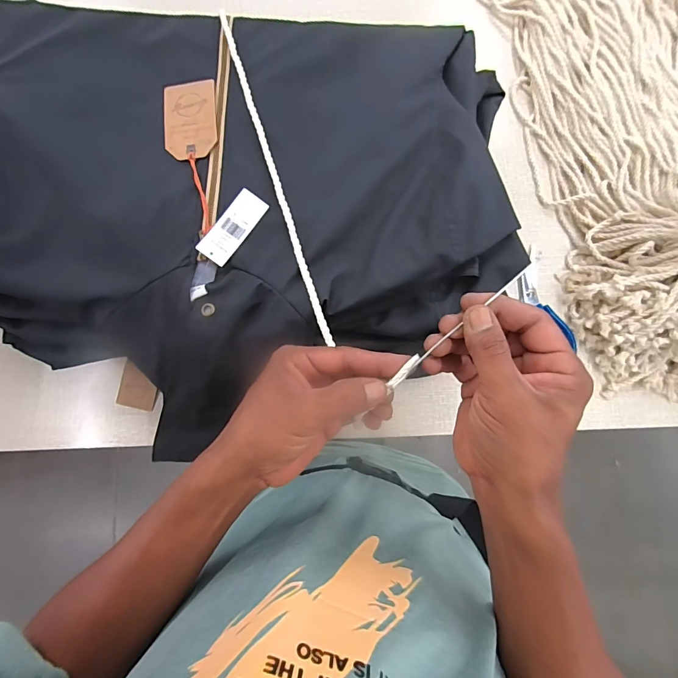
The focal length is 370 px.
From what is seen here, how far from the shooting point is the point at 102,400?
55.1cm

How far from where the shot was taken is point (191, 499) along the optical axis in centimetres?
23.9

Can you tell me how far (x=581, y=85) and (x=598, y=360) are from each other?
1.354 ft

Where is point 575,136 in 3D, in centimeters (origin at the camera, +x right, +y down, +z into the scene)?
(35.5, -30.4, 55.1)

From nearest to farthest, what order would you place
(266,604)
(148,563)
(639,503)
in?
(266,604) < (148,563) < (639,503)

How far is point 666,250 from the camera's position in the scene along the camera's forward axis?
0.48 m

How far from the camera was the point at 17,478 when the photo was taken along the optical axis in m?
1.34

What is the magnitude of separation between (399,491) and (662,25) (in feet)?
2.52

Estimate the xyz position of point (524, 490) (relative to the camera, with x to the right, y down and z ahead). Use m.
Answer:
(0.106, 0.086, 0.210)

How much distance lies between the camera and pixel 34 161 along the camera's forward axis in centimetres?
36.7

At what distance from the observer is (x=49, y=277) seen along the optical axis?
365mm

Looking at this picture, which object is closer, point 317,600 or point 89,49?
point 317,600

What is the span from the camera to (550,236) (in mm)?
562

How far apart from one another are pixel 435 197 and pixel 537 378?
0.21 meters

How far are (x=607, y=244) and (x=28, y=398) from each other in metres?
0.87

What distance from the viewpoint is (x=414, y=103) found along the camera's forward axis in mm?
404

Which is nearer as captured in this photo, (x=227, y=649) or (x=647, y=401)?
(x=227, y=649)

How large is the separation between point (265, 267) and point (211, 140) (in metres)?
0.16

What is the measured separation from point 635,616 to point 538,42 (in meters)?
1.47

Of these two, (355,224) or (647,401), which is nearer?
(355,224)

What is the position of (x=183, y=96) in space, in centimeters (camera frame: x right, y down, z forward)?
(-17.7, -27.5, 41.7)

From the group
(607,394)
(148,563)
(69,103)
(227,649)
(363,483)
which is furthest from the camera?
(607,394)

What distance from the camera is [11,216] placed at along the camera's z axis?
14.09 inches
